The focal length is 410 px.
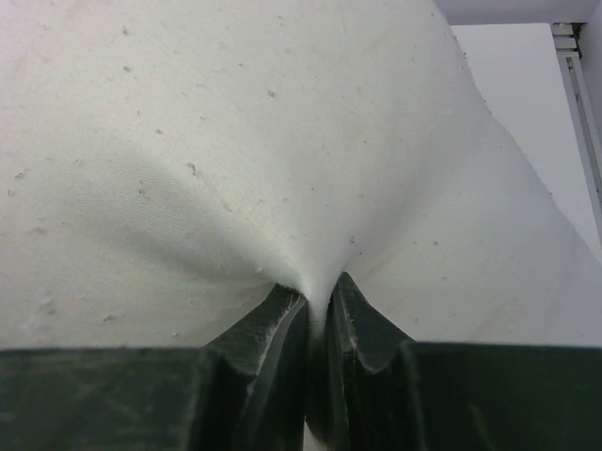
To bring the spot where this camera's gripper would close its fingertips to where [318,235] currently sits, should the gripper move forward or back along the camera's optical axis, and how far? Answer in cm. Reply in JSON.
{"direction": "back", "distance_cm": 2.8}

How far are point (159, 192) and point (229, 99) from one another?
0.038m

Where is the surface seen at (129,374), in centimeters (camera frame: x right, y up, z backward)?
(-1.3, -1.2, -3.3)

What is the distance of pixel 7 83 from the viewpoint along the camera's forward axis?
0.438 ft

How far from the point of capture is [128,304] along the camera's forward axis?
0.134 m

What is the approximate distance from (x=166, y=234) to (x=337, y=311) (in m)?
0.058

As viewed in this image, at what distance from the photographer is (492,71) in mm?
587

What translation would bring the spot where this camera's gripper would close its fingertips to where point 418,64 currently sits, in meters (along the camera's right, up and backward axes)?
(0.045, 0.087, -0.023)

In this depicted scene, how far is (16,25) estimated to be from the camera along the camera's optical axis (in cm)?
13.4

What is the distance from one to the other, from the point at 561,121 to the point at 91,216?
23.76 inches

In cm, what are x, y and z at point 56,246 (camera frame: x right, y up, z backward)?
(-7.6, -0.7, -13.1)

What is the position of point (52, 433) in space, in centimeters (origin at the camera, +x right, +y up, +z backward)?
(-1.8, -1.5, -3.0)

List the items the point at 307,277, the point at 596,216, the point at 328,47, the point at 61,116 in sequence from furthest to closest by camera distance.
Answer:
the point at 596,216
the point at 328,47
the point at 61,116
the point at 307,277

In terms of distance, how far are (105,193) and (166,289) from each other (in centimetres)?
3.5

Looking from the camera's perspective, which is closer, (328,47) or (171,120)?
(171,120)

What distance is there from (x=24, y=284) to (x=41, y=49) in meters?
0.075

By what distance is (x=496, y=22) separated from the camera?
0.630m

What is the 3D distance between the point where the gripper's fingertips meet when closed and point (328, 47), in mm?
86

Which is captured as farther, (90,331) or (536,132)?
(536,132)

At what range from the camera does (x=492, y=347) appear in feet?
0.108

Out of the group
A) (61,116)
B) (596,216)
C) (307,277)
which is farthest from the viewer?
(596,216)

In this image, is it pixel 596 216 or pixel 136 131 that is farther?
pixel 596 216

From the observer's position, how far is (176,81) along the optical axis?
132mm

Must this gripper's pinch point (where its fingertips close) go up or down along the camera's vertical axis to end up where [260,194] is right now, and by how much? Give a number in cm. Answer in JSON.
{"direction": "up", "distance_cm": 2.7}

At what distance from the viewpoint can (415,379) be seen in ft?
0.105

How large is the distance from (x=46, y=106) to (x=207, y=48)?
54 millimetres

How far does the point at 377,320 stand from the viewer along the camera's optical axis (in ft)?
0.299
